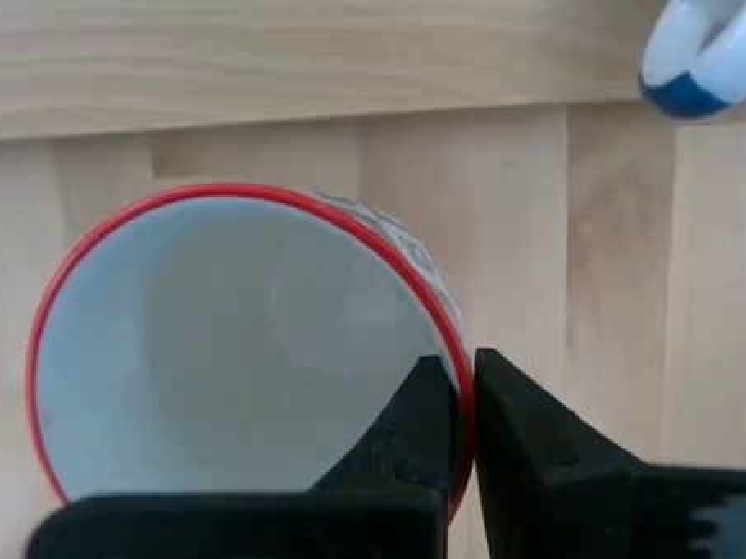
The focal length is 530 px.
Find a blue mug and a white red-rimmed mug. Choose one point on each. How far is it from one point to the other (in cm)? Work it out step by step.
Blue mug: at (725, 43), depth: about 11.3 cm
White red-rimmed mug: at (248, 309), depth: about 12.1 cm
Offset across the image: about 11.9 cm
Depth offset = 12.1 - 11.3 = 0.8 cm
Straight-line distance = sqrt(offset across the image^2 + depth offset^2) = sqrt(11.9^2 + 0.8^2) = 11.9 cm
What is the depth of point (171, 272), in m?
0.110
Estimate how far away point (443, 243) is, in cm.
23.7
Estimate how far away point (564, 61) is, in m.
0.180
